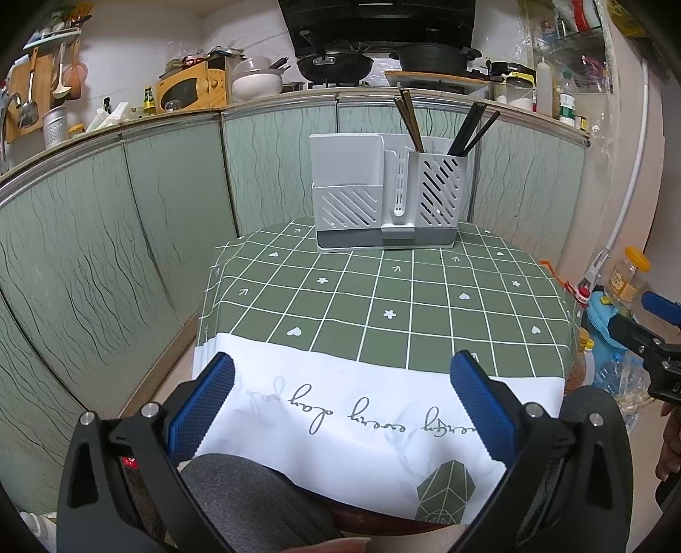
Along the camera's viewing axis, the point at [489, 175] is 67.7 cm out.
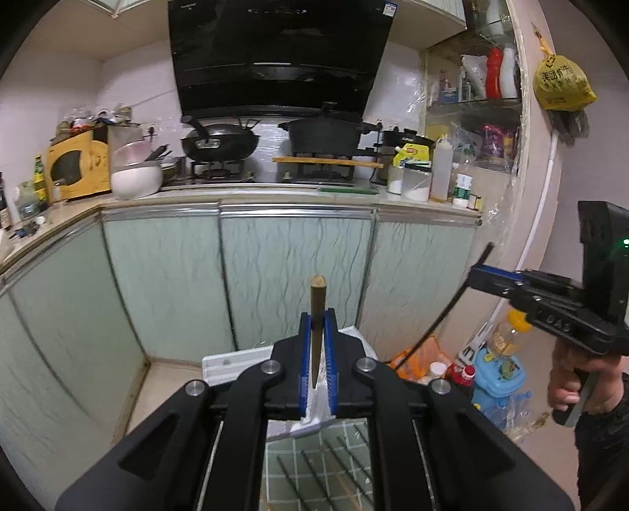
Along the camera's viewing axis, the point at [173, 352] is 82.9 cm out.
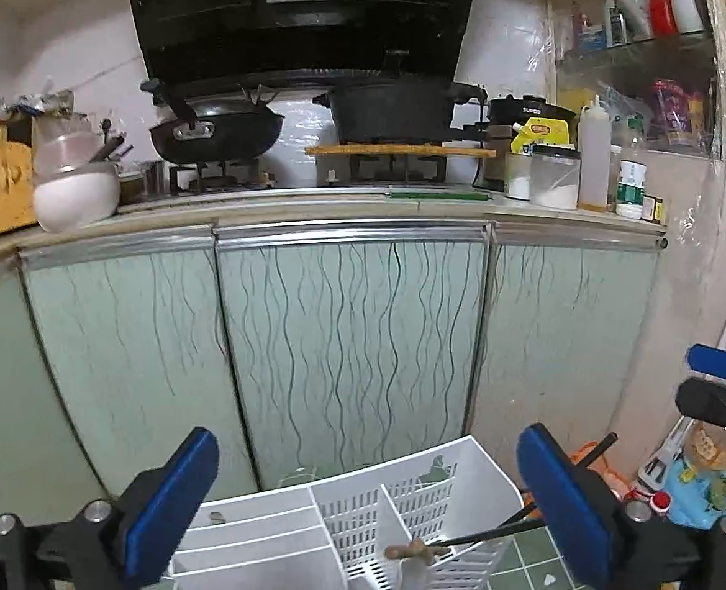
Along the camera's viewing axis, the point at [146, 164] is 85.5 cm out.
